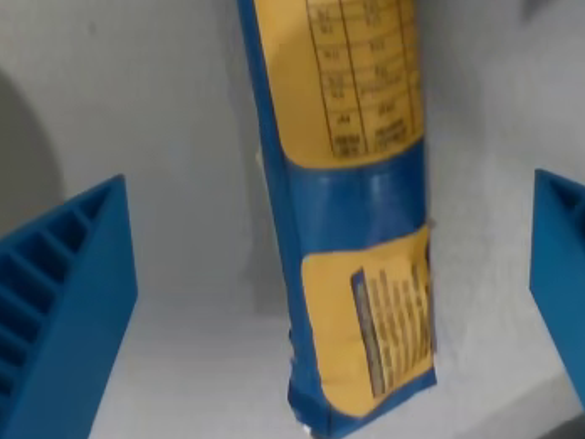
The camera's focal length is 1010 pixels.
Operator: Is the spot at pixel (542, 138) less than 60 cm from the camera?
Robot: Yep.
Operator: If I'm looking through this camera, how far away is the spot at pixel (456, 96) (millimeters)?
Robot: 249 mm.
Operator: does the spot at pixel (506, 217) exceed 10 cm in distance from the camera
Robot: Yep.
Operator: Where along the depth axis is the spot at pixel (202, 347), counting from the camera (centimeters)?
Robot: 28.6 cm.
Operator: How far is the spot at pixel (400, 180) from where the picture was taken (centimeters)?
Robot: 23.0 cm.
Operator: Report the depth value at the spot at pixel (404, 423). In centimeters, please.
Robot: 29.5 cm.
